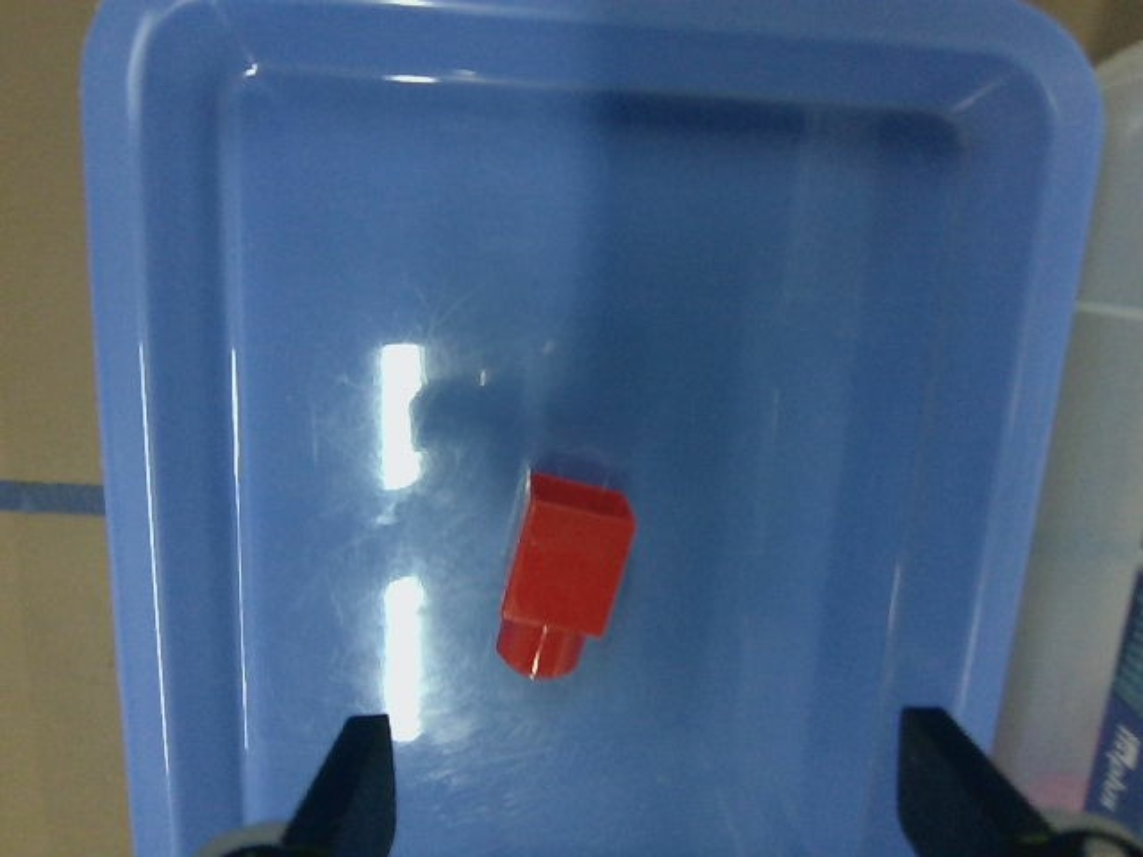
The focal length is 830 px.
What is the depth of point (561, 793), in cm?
27.7
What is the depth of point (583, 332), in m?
0.247
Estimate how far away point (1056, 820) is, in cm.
12.2
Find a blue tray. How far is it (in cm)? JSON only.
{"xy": [804, 449], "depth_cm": 25.8}
